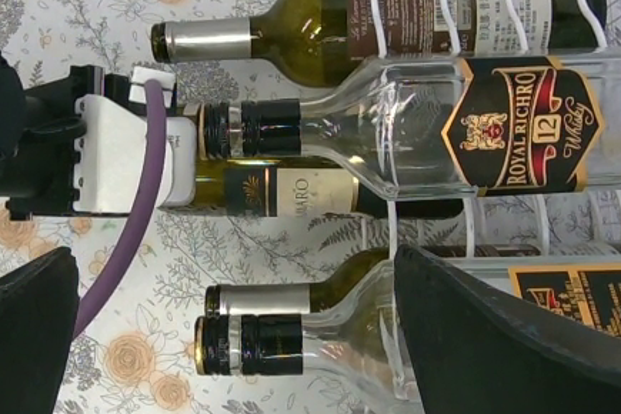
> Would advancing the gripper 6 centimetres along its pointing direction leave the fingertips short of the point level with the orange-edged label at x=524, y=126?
yes
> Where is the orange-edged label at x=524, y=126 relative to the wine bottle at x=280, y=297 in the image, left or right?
right
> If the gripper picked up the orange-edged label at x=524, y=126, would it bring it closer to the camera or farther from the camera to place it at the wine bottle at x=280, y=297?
farther
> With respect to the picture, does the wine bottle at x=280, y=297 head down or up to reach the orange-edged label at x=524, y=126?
up
